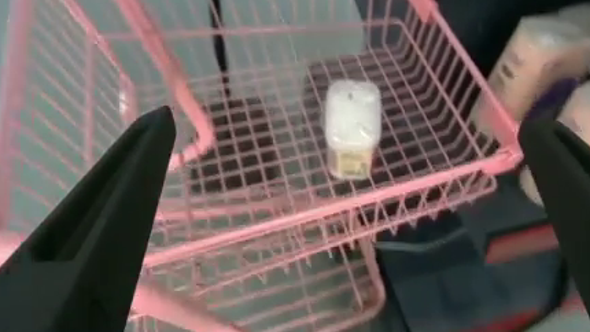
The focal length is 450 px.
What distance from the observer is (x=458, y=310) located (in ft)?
3.11

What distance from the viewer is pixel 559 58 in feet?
1.88

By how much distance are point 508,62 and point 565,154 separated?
1.871ft

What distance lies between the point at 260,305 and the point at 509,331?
53.9cm

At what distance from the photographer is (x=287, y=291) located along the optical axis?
1039 millimetres

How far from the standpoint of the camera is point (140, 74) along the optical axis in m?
1.41

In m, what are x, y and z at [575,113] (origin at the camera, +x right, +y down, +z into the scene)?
(0.338, -0.064, 0.524)

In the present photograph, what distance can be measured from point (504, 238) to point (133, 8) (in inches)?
22.37

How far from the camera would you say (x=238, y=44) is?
1.50 meters

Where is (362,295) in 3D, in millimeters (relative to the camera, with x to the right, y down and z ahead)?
(148, 279, 988)

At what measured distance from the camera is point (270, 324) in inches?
39.09

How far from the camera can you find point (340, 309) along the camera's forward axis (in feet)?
3.33

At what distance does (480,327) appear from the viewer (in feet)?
3.07

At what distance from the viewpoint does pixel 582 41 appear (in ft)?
1.88

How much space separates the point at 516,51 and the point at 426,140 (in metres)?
0.21

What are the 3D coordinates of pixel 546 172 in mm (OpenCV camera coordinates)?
(64, 2, 112)

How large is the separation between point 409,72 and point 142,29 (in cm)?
41.8
